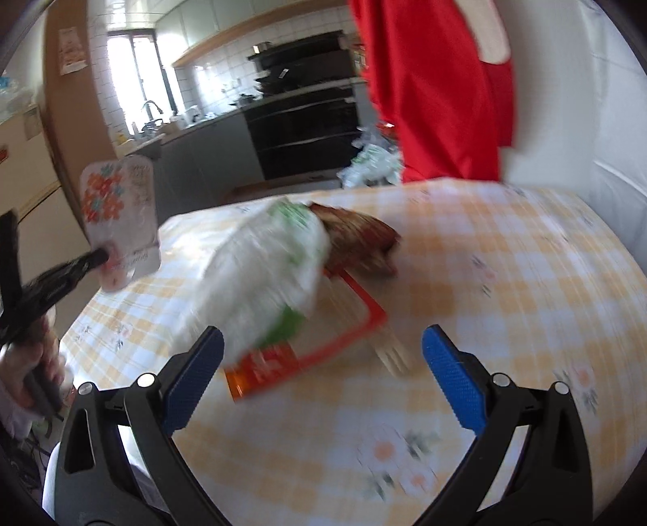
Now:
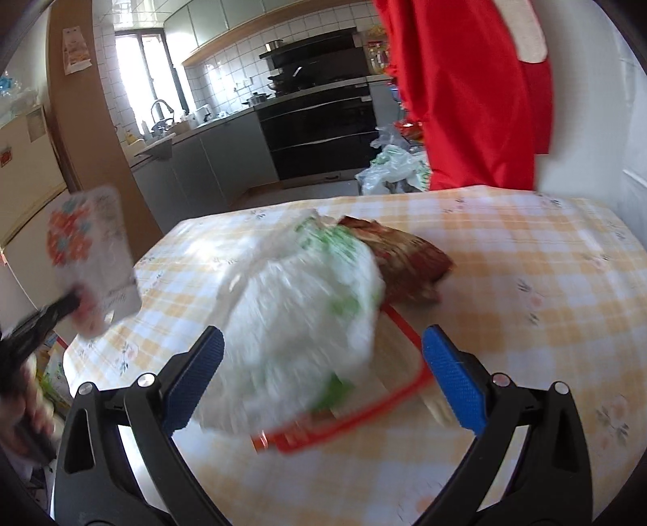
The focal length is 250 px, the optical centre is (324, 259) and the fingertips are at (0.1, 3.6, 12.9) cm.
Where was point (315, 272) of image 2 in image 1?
[279, 238]
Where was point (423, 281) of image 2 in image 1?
[372, 250]
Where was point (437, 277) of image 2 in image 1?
[386, 248]
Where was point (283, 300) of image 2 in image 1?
[252, 254]
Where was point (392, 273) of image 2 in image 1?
[346, 244]
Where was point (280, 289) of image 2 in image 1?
[252, 251]
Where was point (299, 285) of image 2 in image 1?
[267, 247]
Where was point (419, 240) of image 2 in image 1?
[373, 220]
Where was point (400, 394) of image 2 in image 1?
[348, 337]
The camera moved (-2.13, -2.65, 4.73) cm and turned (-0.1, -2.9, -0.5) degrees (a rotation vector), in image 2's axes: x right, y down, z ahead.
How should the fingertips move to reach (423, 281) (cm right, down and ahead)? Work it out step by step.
In image 1: (372, 250)
Lens distortion: too large to triangulate
Depth: about 19.2 cm
Right of the camera: about 8.0 cm
Down from the camera: about 1.8 cm
From the fingertips = (right, down, depth) - fingertips = (8.0, 1.8, 19.2) - (0.1, 3.6, 12.9) = (7.9, -1.8, 6.3) cm
Would closing now pinch that exact spot? no
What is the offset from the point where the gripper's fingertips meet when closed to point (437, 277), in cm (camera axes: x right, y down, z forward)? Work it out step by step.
In image 1: (386, 248)
Lens distortion: too large to triangulate
Depth: about 19.5 cm
Right of the camera: about 9.5 cm
Down from the camera: about 1.6 cm
From the fingertips = (right, down, depth) - fingertips = (9.5, 1.6, 19.5) - (0.1, 3.6, 12.9) = (9.4, -2.0, 6.6) cm
Would closing now pinch that exact spot? no
